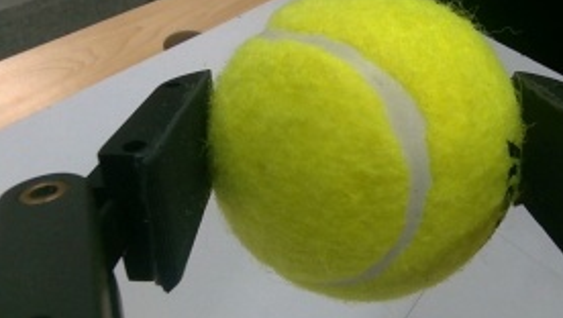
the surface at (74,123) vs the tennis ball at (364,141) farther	the surface at (74,123)
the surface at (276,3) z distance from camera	49.4 cm
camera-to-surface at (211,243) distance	29.3 cm
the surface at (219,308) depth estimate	26.6 cm
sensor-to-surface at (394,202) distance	8.1 cm
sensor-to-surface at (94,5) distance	166.6 cm
